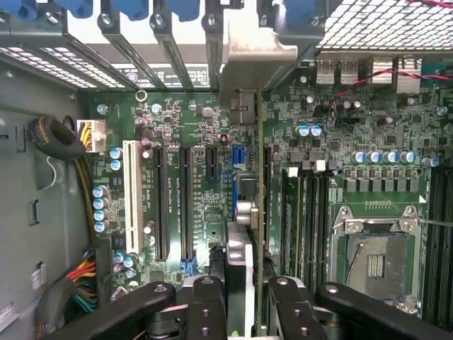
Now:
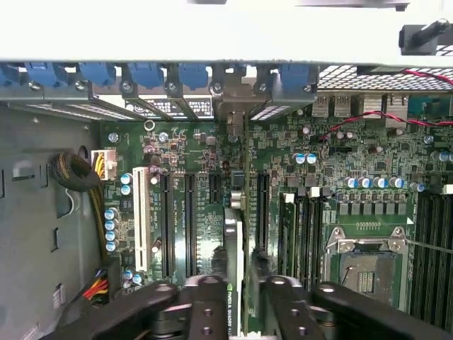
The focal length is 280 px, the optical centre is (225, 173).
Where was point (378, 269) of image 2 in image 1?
[388, 252]
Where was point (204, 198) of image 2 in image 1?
[201, 175]
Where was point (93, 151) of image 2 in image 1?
[79, 121]
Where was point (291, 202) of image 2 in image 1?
[295, 176]
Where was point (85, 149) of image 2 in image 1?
[71, 120]
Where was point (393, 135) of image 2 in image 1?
[404, 106]
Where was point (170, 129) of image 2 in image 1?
[164, 100]
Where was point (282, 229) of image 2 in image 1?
[285, 207]
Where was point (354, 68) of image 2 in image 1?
[367, 9]
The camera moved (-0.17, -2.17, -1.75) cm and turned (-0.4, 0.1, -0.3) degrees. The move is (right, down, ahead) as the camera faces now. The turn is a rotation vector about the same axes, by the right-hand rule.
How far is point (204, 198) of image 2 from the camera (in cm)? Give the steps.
Same point in image 1: (201, 175)
Lens distortion: small
With the camera's turn undone = (201, 175) rotated by (0.4, -0.1, 0.3) degrees = (201, 173)
Parallax in y = 173 - 198 = -25 px
Pixels from centre = 173 - 173 = 0 px
Depth = (focal length × move down - pixels from centre × move ahead) / parallax = (280 × (-2.17) - 0 × (-1.75)) / (-25) = (-607.6 - 0) / (-25) = -607.6 / (-25) = 24.3 cm
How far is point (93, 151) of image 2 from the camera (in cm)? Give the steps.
Same point in image 1: (79, 121)
Lens distortion: small
With the camera's turn undone = (79, 121) rotated by (0.4, -0.1, 0.3) degrees = (78, 118)
Parallax in y = 118 - 151 = -33 px
Pixels from centre = 118 - 173 = -55 px
Depth = (focal length × move down - pixels from centre × move ahead) / parallax = (280 × (-2.17) - (-55) × (-1.75)) / (-33) = (-607.6 - 96.25) / (-33) = -703.85 / (-33) = 21.3 cm
